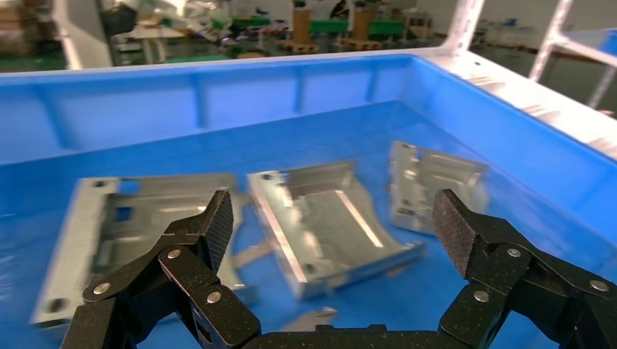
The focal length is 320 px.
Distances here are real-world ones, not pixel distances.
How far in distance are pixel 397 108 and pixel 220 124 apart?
22.8 cm

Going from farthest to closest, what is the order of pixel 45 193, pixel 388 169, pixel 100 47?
pixel 100 47, pixel 388 169, pixel 45 193

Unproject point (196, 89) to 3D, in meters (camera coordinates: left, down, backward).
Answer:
(0.102, -0.080, -0.284)

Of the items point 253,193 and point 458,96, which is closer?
point 253,193

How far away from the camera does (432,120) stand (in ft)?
1.303

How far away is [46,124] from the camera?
0.240 m

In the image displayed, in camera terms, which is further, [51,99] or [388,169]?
[388,169]

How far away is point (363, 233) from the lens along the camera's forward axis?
241 mm

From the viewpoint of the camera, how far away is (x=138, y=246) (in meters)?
0.211

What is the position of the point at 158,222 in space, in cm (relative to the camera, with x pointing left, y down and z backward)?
(10.9, 3.2, -22.7)

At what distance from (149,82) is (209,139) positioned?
72 millimetres

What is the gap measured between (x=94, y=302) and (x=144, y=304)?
1.4 cm

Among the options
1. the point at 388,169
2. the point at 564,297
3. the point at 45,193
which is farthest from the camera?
the point at 388,169

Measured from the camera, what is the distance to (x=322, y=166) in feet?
0.913

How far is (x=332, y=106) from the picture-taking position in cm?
38.2

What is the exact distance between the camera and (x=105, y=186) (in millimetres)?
215

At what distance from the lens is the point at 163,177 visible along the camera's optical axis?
0.242 m

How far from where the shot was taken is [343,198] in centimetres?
27.2

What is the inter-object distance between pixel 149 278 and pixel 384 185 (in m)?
0.227

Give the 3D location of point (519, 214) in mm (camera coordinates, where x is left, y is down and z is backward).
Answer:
(-193, 33, -290)

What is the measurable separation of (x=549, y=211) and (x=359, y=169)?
18.5 centimetres

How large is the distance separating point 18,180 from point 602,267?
17.99 inches

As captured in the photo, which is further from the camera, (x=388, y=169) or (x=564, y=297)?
(x=388, y=169)
